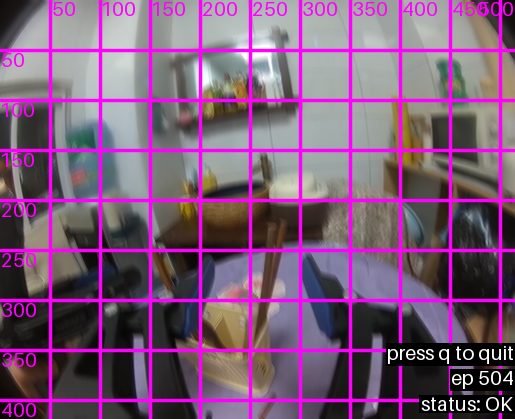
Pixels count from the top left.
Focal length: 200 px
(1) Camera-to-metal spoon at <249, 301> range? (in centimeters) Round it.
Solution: 21 centimeters
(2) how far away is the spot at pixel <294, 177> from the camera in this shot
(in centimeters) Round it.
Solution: 82 centimeters
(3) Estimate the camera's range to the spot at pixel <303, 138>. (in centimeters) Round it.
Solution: 108 centimeters
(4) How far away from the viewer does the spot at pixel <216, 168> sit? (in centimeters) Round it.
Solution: 122 centimeters
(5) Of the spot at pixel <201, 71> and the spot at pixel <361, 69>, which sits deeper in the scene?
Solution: the spot at pixel <201, 71>
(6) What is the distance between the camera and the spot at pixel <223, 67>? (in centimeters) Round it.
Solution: 100 centimeters
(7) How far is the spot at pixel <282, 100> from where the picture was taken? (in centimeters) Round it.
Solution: 98 centimeters
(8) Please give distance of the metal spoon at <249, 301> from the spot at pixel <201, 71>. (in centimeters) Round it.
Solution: 134 centimeters
